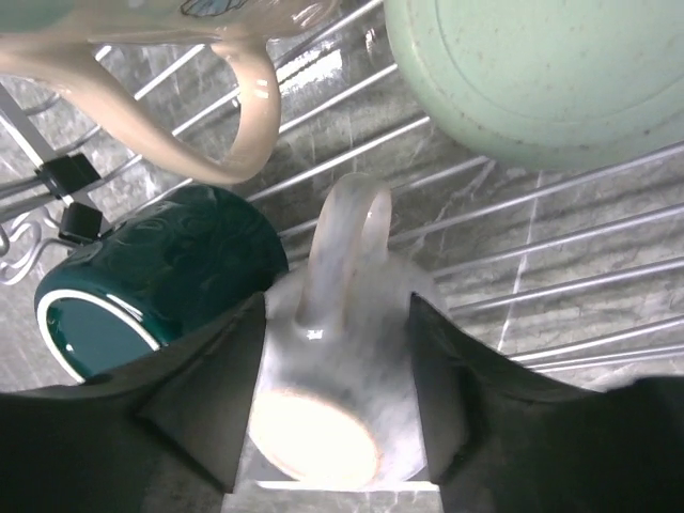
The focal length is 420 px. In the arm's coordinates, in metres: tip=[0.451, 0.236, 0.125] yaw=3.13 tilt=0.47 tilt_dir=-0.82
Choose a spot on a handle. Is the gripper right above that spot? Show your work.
Handle: at (355, 219)
Going straight down, the gripper lands at: (335, 306)
Gap right in the picture: about 0.005 m
Gap up in the picture: about 0.031 m
Picture right, in the arm's axes = (cos(yaw), sin(yaw)) = (cos(3.13), sin(3.13)) = (-1.000, 0.012)
Picture up, in the arm's axes = (-sin(yaw), cos(yaw)) = (-0.012, -1.000)
Move = gap right * picture right + gap up * picture up = 0.005 * (-1.000, 0.012) + 0.031 * (-0.012, -1.000) = (-0.005, -0.031) m
Target = tip + move = (0.451, 0.236) + (-0.005, -0.031) = (0.446, 0.205) m
Distance to move = sqrt((-0.005)^2 + (-0.031)^2) = 0.031 m
Lined up (within 0.02 m)? 0.031 >= 0.02, so no
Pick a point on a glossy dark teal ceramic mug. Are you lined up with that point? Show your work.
Glossy dark teal ceramic mug: at (198, 250)
Going straight down, the gripper lands at: (335, 306)
Gap right in the picture: about -0.070 m
Gap up in the picture: about 0.001 m
Picture right, in the arm's axes = (cos(yaw), sin(yaw)) = (cos(3.13), sin(3.13)) = (-1.000, 0.012)
Picture up, in the arm's axes = (-sin(yaw), cos(yaw)) = (-0.012, -1.000)
Move = gap right * picture right + gap up * picture up = -0.070 * (-1.000, 0.012) + 0.001 * (-0.012, -1.000) = (0.070, -0.002) m
Target = tip + move = (0.451, 0.236) + (0.070, -0.002) = (0.521, 0.234) m
Distance to move = sqrt(0.070^2 + (-0.002)^2) = 0.070 m
Lined up (within 0.02 m)? 0.070 >= 0.02, so no
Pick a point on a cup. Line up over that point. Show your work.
Cup: at (336, 422)
Going straight down, the gripper lands at: (335, 306)
Gap right in the picture: about 0.010 m
Gap up in the picture: about -0.026 m
Picture right, in the arm's axes = (cos(yaw), sin(yaw)) = (cos(3.13), sin(3.13)) = (-1.000, 0.012)
Picture up, in the arm's axes = (-sin(yaw), cos(yaw)) = (-0.012, -1.000)
Move = gap right * picture right + gap up * picture up = 0.010 * (-1.000, 0.012) + (-0.026) * (-0.012, -1.000) = (-0.010, 0.026) m
Target = tip + move = (0.451, 0.236) + (-0.010, 0.026) = (0.441, 0.262) m
Distance to move = sqrt((-0.010)^2 + 0.026^2) = 0.028 m
Lined up before moving (within 0.02 m)? 0.028 >= 0.02, so no
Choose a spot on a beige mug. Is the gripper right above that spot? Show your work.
Beige mug: at (48, 36)
Going straight down, the gripper lands at: (335, 306)
Gap right in the picture: about -0.033 m
Gap up in the picture: about 0.089 m
Picture right, in the arm's axes = (cos(yaw), sin(yaw)) = (cos(3.13), sin(3.13)) = (-1.000, 0.012)
Picture up, in the arm's axes = (-sin(yaw), cos(yaw)) = (-0.012, -1.000)
Move = gap right * picture right + gap up * picture up = -0.033 * (-1.000, 0.012) + 0.089 * (-0.012, -1.000) = (0.032, -0.089) m
Target = tip + move = (0.451, 0.236) + (0.032, -0.089) = (0.483, 0.147) m
Distance to move = sqrt(0.032^2 + (-0.089)^2) = 0.095 m
Lined up (within 0.02 m)? 0.095 >= 0.02, so no
